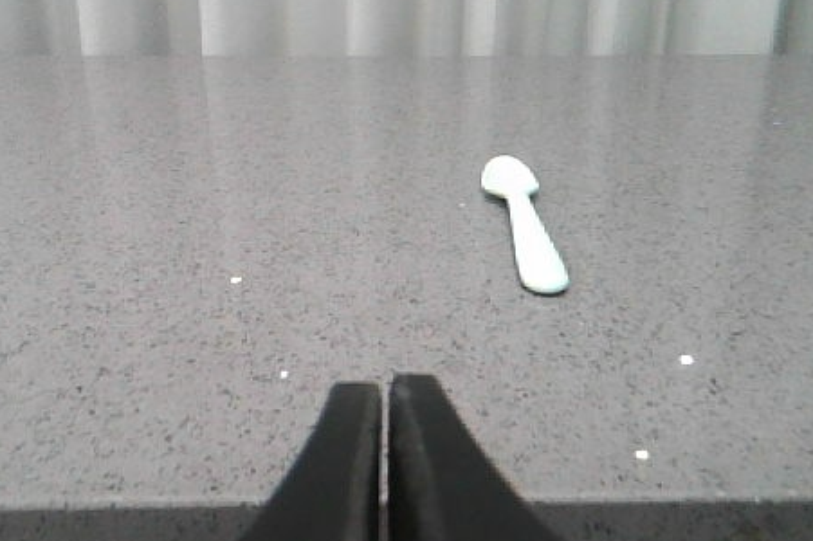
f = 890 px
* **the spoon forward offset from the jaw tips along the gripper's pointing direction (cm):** 39.0
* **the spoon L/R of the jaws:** right
